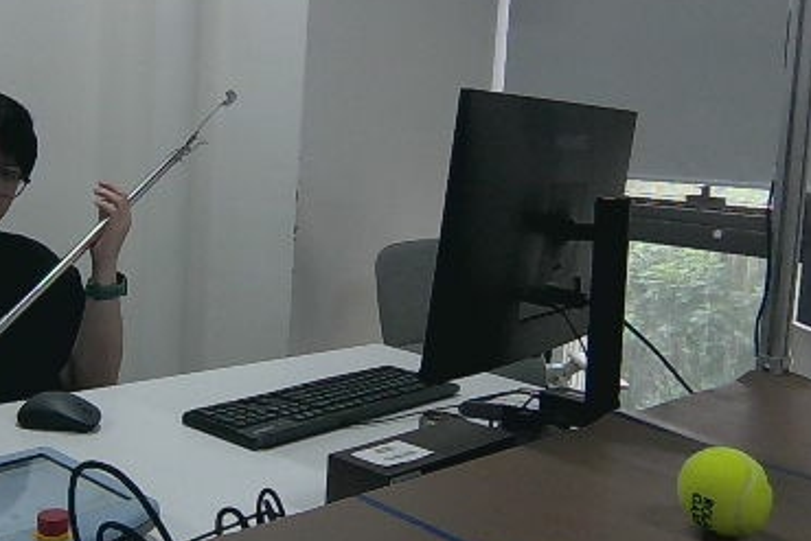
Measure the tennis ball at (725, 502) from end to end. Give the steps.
Real size ≈ 6.7 cm
Opposite edges: (725, 447), (725, 535)
Apparent size = 535 - 447 = 88 px
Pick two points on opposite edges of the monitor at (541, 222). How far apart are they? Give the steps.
Real size ≈ 31.9 cm
Opposite edges: (523, 358), (559, 100)
Apparent size = sqrt((559 - 523)^2 + (358 - 100)^2) = 260 px
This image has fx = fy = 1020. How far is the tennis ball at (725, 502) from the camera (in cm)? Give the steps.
Depth = focal length * real size / apparent size = 1020 * 6.7 / 88 = 77.7 cm
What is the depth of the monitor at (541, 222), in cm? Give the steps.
Depth = focal length * real size / apparent size = 1020 * 31.9 / 260 = 125.1 cm
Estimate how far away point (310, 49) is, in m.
2.512
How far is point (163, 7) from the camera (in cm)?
271.4
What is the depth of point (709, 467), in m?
0.795
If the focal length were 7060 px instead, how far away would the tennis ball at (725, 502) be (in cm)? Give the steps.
Depth = focal length * real size / apparent size = 7060 * 6.7 / 88 = 537.5 cm
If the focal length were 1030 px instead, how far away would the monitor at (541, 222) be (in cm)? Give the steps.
Depth = focal length * real size / apparent size = 1030 * 31.9 / 260 = 126.4 cm
